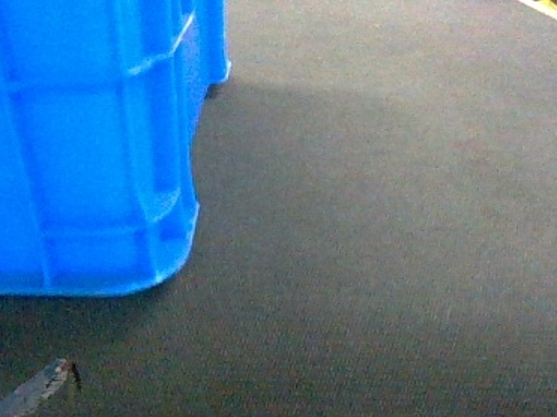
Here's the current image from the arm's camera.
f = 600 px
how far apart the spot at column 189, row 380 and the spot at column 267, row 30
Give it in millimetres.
around 571 mm
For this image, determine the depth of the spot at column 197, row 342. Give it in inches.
around 9.0 in
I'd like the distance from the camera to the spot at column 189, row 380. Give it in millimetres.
around 216 mm
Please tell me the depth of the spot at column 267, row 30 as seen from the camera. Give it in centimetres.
around 71.8 cm
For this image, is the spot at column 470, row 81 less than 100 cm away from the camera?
yes
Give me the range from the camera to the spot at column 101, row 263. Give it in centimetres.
around 23.4 cm
